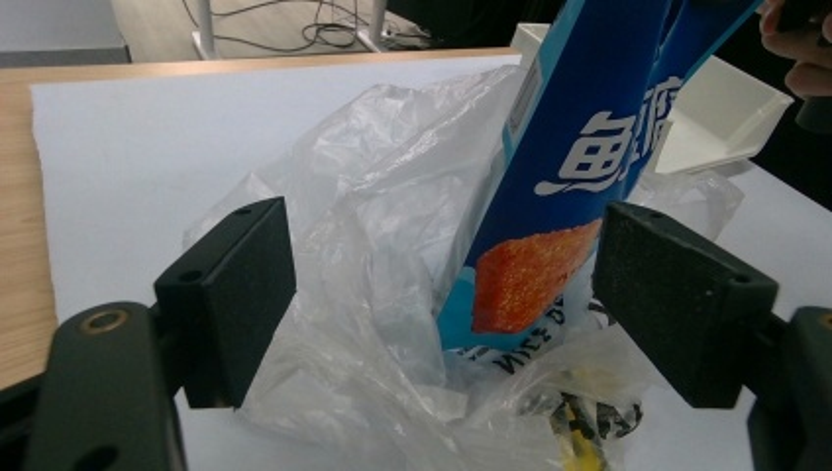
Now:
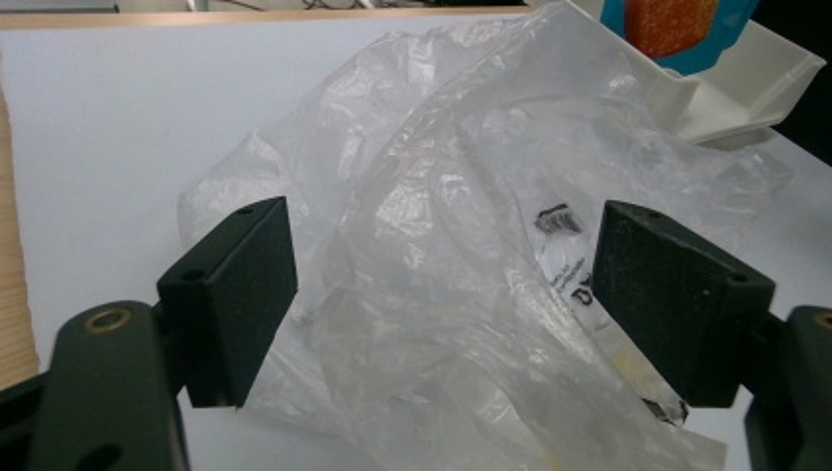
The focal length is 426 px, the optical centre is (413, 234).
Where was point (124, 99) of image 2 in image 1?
[143, 144]
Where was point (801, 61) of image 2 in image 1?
[771, 99]
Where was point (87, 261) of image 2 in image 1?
[110, 295]
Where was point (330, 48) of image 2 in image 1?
[331, 92]
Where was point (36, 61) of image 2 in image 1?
[65, 112]
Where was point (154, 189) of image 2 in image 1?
[169, 227]
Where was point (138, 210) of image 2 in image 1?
[155, 247]
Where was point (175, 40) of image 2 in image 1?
[189, 88]
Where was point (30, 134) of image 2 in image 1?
[59, 178]
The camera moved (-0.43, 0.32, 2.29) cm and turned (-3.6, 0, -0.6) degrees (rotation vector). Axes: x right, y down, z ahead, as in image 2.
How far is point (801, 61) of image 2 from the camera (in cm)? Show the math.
Match in image 1: (771, 99)
Lens distortion: small
Without the rotation = (771, 99) rotated by (3.6, 0, 0.6) degrees = (780, 73)
Shift in x = 780 − 801 = -21 px
Pixels from centre = 780 − 413 = 367 px
Depth = (focal length × move right − pixels from centre × move ahead) ÷ shift = (426 × (-0.43) − 367 × 2.29) ÷ (-21) = (-183.18 − 840.43) ÷ (-21) = -1023.61 ÷ (-21) = 48.7 cm
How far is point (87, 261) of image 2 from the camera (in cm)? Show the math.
Match in image 1: (110, 295)
Lens distortion: small
Without the rotation = (110, 295) rotated by (3.6, 0, 0.6) degrees = (112, 265)
Shift in x = 112 − 87 = 25 px
Pixels from centre = 112 − 413 = -301 px
Depth = (focal length × move right − pixels from centre × move ahead) ÷ shift = (426 × (-0.43) − (-301) × 2.29) ÷ 25 = (-183.18 − (-689.29)) ÷ 25 = 506.11 ÷ 25 = 20.2 cm
